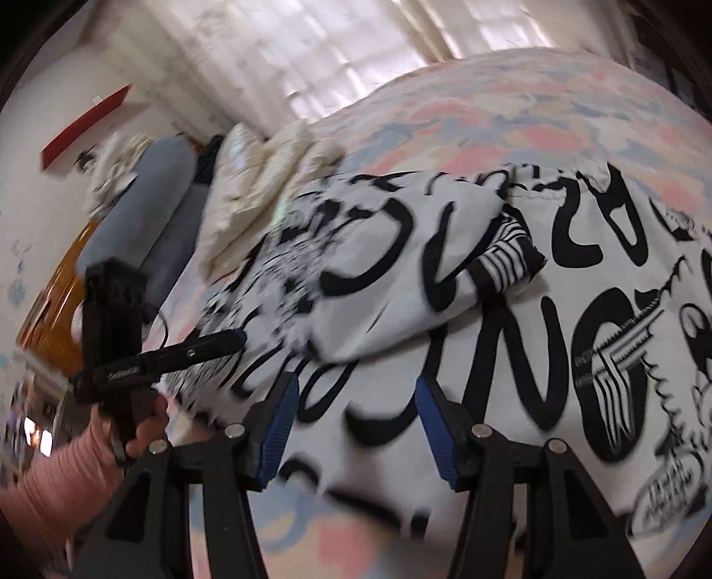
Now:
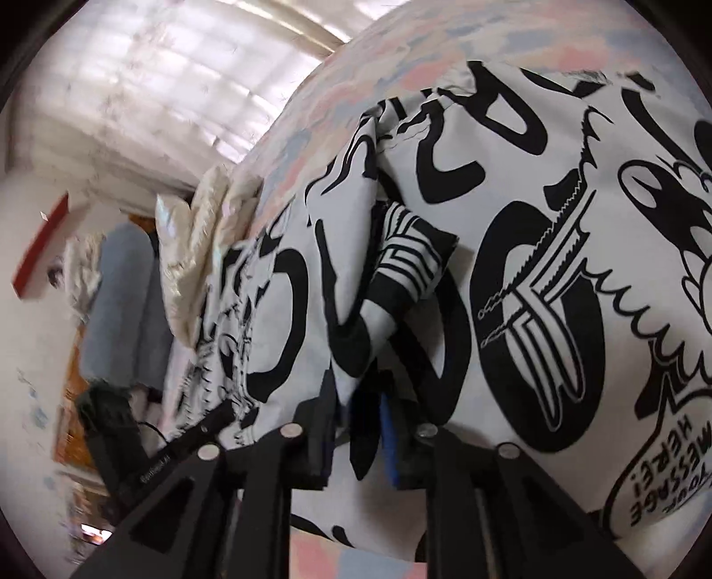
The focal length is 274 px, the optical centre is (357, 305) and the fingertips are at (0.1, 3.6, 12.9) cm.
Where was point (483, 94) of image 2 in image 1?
[611, 196]
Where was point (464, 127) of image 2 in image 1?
[594, 215]
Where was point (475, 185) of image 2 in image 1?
[594, 264]
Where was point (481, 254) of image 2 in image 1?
[584, 317]
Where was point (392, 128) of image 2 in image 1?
[525, 181]
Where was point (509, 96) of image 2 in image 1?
[630, 211]
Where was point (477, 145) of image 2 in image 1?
[601, 234]
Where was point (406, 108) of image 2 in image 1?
[541, 171]
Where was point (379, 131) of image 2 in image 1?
[515, 177]
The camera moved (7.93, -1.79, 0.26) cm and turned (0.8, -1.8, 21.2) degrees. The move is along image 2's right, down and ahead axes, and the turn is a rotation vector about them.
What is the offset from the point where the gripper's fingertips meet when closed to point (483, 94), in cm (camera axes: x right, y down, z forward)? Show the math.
Match in image 1: (611, 196)
Lens distortion: too large to triangulate
Depth by eye ≈ 13.3 cm
Right of the camera ≈ 8.8 cm
Down from the camera ≈ -14.8 cm
Offset = (right, down, depth) - fingertips = (8.8, -14.8, 13.3) - (0.1, 3.6, 12.9) = (8.7, -18.4, 0.4) cm
Between the fingers? no
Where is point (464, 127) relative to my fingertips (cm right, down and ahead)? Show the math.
Match in image 1: (594, 215)
Lens distortion: too large to triangulate
Depth by eye ≈ 13.9 cm
Right of the camera ≈ 6.9 cm
Down from the camera ≈ -11.5 cm
Offset = (right, down, depth) - fingertips = (6.9, -11.5, 13.9) - (0.1, 3.6, 12.9) = (6.8, -15.1, 1.0) cm
Between the fingers? no
